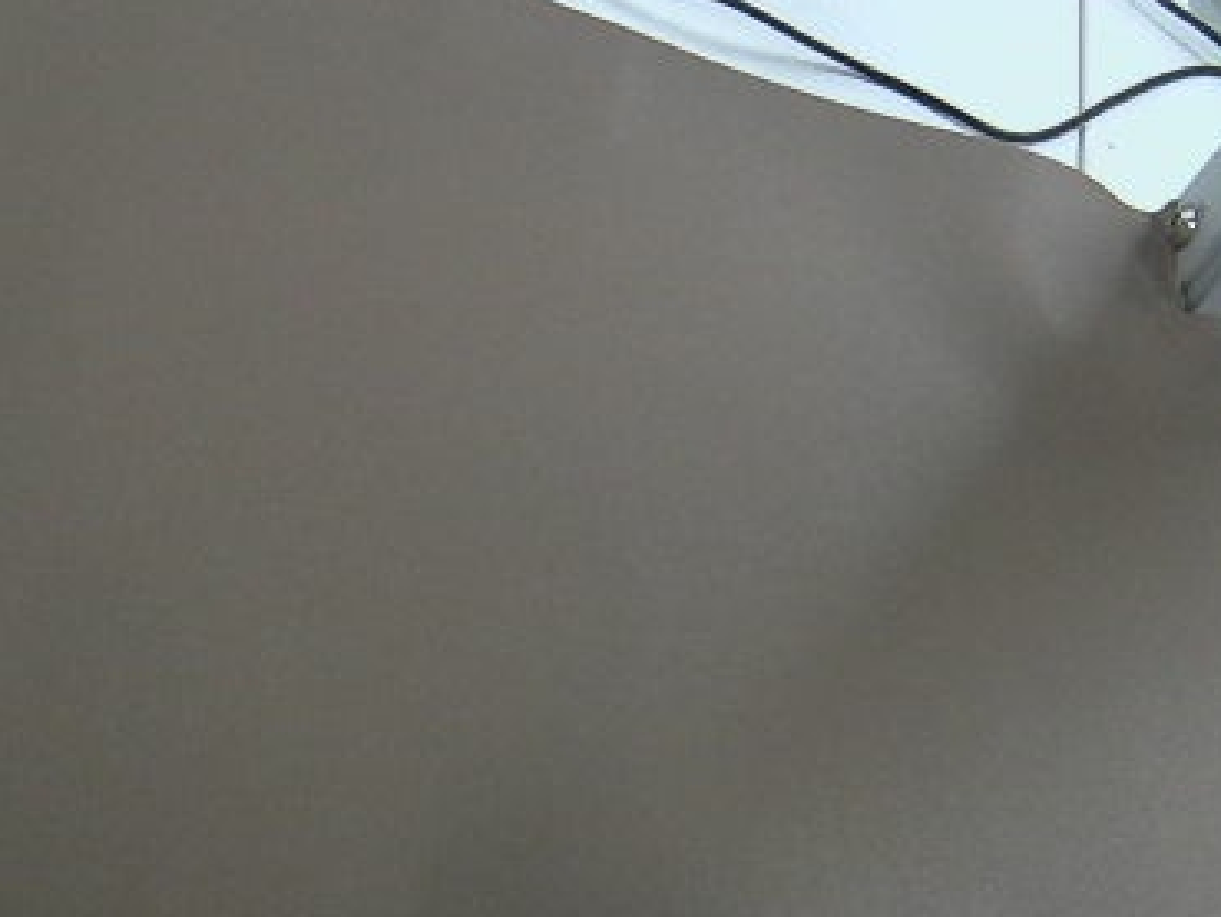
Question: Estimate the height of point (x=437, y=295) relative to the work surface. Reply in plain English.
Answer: Its height is 0 mm.

